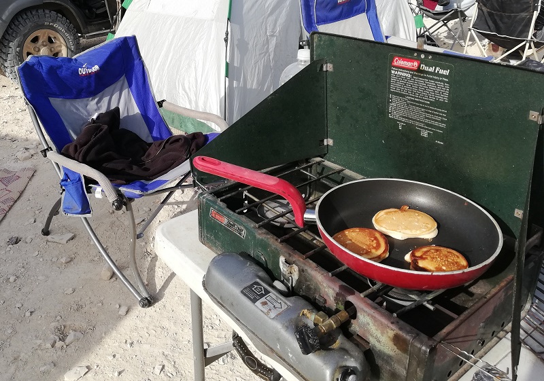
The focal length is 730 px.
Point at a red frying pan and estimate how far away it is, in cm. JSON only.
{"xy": [372, 200], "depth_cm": 121.0}
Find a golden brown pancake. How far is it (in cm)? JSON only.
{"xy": [405, 223], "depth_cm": 113.7}
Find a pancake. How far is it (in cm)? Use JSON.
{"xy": [436, 259], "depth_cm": 107.8}
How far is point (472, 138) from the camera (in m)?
1.13
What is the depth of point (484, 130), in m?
1.12
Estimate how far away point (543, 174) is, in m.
1.07
